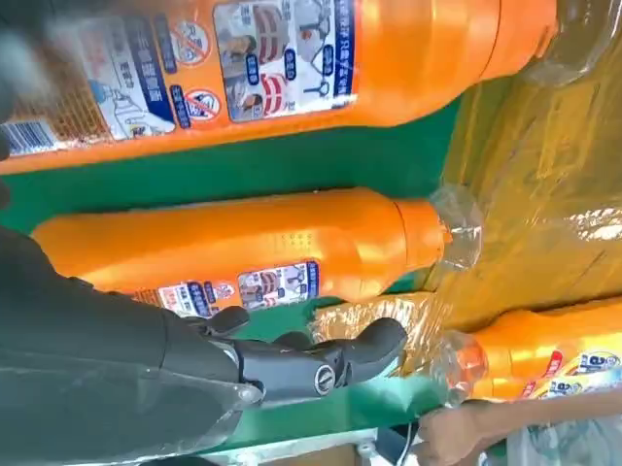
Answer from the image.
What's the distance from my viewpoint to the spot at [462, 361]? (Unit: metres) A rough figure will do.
0.47 metres.
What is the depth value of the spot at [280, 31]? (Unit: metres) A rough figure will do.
0.15 metres.
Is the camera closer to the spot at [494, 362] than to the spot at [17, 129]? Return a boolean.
False
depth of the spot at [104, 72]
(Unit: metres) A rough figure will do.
0.15 metres.
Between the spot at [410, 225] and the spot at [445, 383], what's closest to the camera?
The spot at [410, 225].
